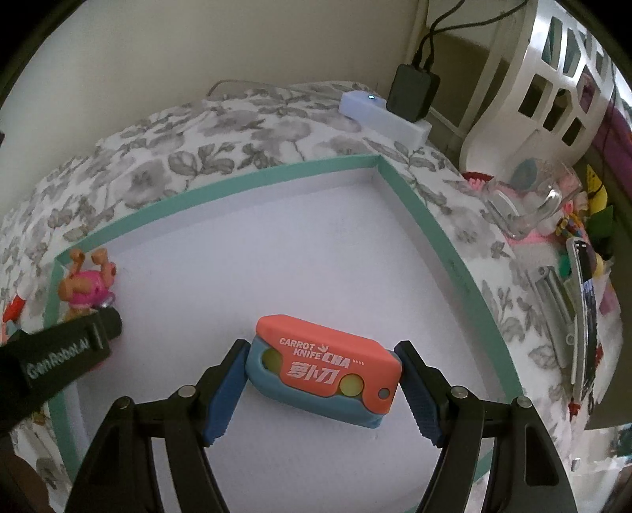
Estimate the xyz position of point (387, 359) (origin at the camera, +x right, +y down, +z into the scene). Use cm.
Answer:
(2.9, 3.5, 9.8)

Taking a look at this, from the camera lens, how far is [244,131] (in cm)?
23.0

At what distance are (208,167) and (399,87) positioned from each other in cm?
22.1

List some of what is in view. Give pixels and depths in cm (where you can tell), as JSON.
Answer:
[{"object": "clear glass cup", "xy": [529, 205]}, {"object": "black plug", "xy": [413, 93], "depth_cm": 19.3}, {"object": "white lattice basket", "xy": [545, 91]}, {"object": "flowered bedspread", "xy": [253, 130], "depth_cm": 23.1}, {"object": "white power strip", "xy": [383, 115], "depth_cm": 23.5}]

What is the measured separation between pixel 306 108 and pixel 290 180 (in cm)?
18.3

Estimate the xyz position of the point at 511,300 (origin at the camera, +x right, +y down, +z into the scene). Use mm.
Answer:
(167, 20, 164)

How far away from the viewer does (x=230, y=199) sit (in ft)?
0.535

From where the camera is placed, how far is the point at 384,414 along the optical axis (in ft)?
0.305

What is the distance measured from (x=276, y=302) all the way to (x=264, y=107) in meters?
0.279

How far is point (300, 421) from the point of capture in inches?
4.53

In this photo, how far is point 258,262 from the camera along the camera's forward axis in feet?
0.511

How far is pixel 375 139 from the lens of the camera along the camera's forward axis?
0.245 m

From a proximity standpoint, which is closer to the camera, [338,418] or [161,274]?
[338,418]

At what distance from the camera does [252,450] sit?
0.104 metres

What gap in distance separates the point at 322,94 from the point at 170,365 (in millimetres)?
394

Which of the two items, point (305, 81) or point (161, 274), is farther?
point (305, 81)

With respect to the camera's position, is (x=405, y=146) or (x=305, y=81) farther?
(x=305, y=81)

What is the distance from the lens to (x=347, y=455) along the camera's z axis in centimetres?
10.8
